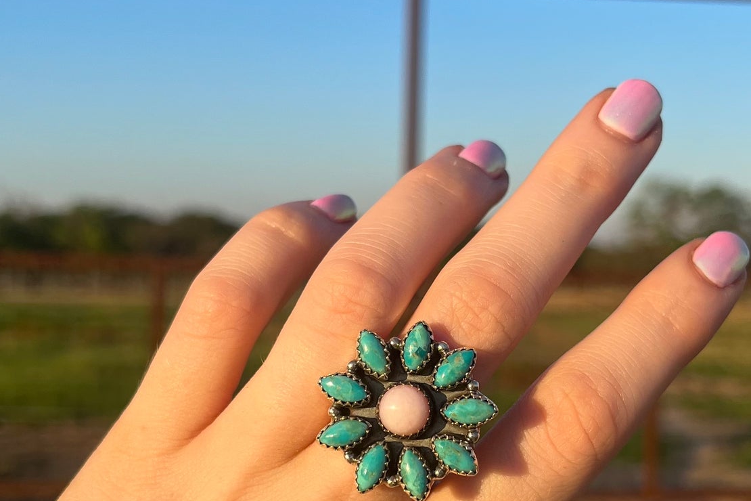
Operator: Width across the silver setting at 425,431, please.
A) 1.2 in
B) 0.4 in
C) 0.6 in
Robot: A
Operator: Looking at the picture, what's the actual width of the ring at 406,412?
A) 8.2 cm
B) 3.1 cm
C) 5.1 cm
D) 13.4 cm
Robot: B
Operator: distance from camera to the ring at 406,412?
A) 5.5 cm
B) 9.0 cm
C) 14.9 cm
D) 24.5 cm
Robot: D
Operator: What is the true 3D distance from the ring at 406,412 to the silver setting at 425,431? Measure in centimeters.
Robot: 0.7 cm
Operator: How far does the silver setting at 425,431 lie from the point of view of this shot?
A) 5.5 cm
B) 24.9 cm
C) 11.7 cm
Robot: B
